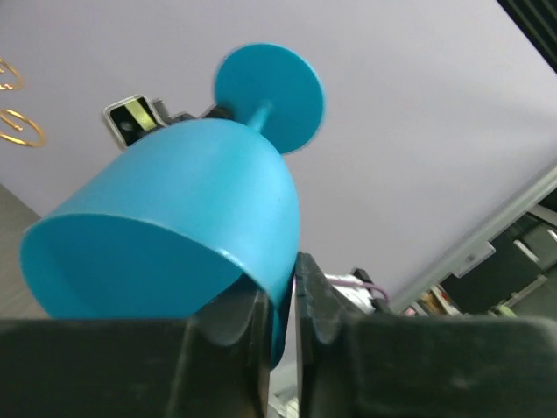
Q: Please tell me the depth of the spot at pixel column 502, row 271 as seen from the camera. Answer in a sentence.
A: The spot at pixel column 502, row 271 is at a depth of 35.5 in.
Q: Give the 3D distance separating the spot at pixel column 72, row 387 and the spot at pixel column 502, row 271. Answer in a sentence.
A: Measured in 3D, the distance from the spot at pixel column 72, row 387 to the spot at pixel column 502, row 271 is 41.2 in.
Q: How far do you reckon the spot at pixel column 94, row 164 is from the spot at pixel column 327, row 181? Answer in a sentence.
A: The 3D distance between the spot at pixel column 94, row 164 and the spot at pixel column 327, row 181 comes to 19.2 in.
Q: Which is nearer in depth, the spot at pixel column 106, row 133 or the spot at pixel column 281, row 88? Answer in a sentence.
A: Of the two, the spot at pixel column 106, row 133 and the spot at pixel column 281, row 88, the one nearest the camera is the spot at pixel column 281, row 88.
